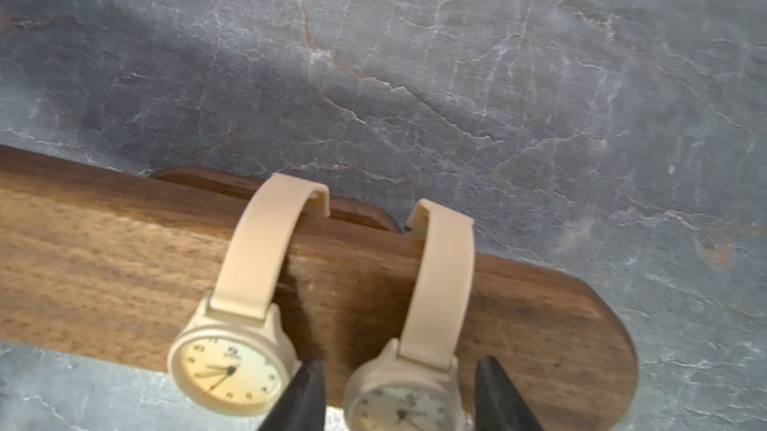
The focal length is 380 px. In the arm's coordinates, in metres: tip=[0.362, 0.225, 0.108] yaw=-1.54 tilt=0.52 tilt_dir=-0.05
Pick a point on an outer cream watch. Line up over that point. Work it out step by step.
Outer cream watch: pixel (403, 416)
Where the gripper would land: (399, 383)
Gap right in the image ≈ 0.002 m
Gap up in the image ≈ -0.011 m
Image right, in the arm's axes = (cos(yaw), sin(yaw)) = (cos(-1.54), sin(-1.54)) = (0.031, -1.000)
Image up, in the arm's axes = (-sin(yaw), cos(yaw)) = (1.000, 0.031)
Move = gap right * image right + gap up * image up = 0.002 * (0.031, -1.000) + (-0.011) * (1.000, 0.031) = (-0.011, -0.002) m
Goal = tip + move = (0.362, 0.225) + (-0.011, -0.002) = (0.351, 0.223) m
Length of the move = sqrt((-0.011)^2 + (-0.002)^2) = 0.011 m
Lined up already (within 0.02 m)? 0.011 < 0.02, so yes
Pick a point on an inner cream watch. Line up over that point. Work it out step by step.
Inner cream watch: pixel (233, 374)
Where the gripper would land: (399, 383)
Gap right in the image ≈ -0.043 m
Gap up in the image ≈ 0.000 m
Image right, in the arm's axes = (cos(yaw), sin(yaw)) = (cos(-1.54), sin(-1.54)) = (0.031, -1.000)
Image up, in the arm's axes = (-sin(yaw), cos(yaw)) = (1.000, 0.031)
Move = gap right * image right + gap up * image up = -0.043 * (0.031, -1.000) + 0.000 * (1.000, 0.031) = (-0.001, 0.043) m
Goal = tip + move = (0.362, 0.225) + (-0.001, 0.043) = (0.361, 0.268) m
Length of the move = sqrt((-0.001)^2 + 0.043^2) = 0.043 m
Lined up already (within 0.02 m)? 0.043 >= 0.02, so no
